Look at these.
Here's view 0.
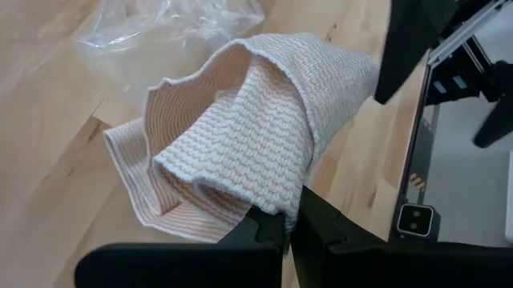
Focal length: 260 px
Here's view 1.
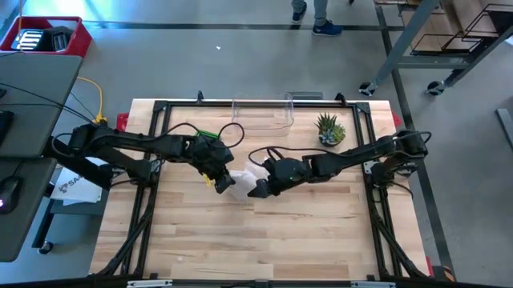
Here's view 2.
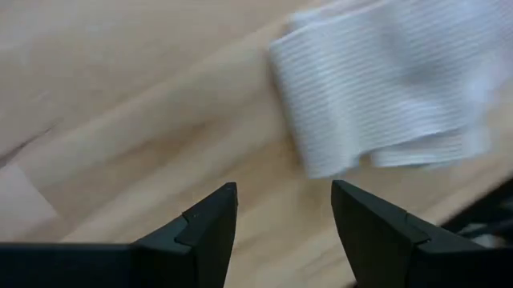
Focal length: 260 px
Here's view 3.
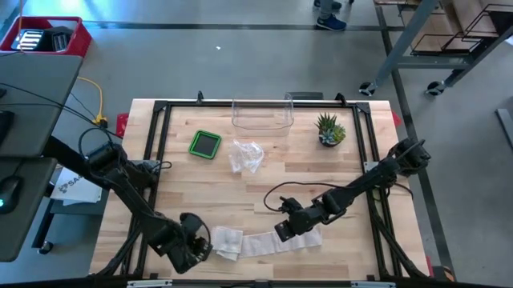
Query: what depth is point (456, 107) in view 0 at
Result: 2033 millimetres
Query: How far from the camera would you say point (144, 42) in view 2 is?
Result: 132 millimetres
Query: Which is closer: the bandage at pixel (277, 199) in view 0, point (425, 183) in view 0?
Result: The bandage at pixel (277, 199) in view 0
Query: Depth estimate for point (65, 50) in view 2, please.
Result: 125 millimetres
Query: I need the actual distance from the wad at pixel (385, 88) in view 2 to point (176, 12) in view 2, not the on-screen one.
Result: 122 millimetres
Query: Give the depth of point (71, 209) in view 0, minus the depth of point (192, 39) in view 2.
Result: 54 millimetres
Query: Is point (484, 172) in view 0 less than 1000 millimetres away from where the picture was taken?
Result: No
